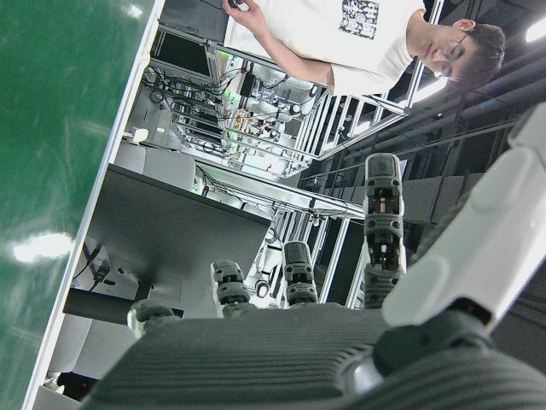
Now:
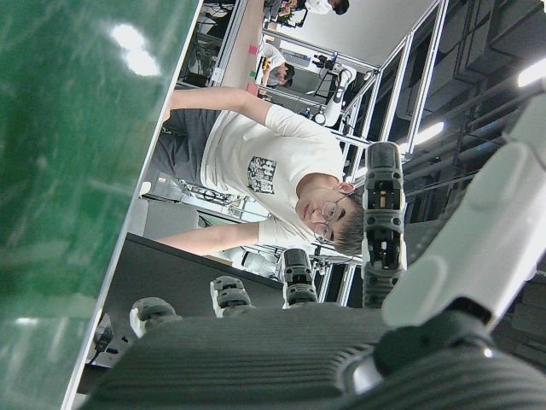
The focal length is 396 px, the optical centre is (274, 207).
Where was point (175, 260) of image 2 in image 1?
[164, 193]
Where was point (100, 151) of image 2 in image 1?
[84, 70]
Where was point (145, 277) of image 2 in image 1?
[138, 209]
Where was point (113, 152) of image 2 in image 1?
[97, 73]
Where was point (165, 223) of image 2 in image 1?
[162, 171]
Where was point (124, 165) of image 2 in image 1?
[107, 86]
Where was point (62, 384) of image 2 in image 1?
[60, 271]
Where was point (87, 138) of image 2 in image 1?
[72, 56]
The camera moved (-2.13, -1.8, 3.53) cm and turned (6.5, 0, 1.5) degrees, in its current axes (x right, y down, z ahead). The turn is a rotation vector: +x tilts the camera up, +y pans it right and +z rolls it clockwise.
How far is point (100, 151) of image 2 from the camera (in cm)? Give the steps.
In image 1: (84, 70)
Lens distortion: small
Without the rotation = (84, 70) rotated by (-6.5, 0, -1.5) degrees = (87, 123)
Parallax in y = 123 - 151 = -28 px
Pixels from centre = 123 - 207 = -84 px
Depth = (focal length · move down - pixels from centre · move ahead) / parallax = (396 · (-1.8) - (-84) · 3.53) / (-28) = (-712.8 - (-296.52)) / (-28) = -416.28 / (-28) = 14.9 cm
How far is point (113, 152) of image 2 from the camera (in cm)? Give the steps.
In image 1: (97, 73)
Lens distortion: small
Without the rotation = (97, 73) rotated by (-6.5, 0, -1.5) degrees = (100, 126)
Parallax in y = 126 - 152 = -26 px
Pixels from centre = 126 - 207 = -81 px
Depth = (focal length · move down - pixels from centre · move ahead) / parallax = (396 · (-1.8) - (-81) · 3.53) / (-26) = (-712.8 - (-285.93)) / (-26) = -426.87 / (-26) = 16.4 cm
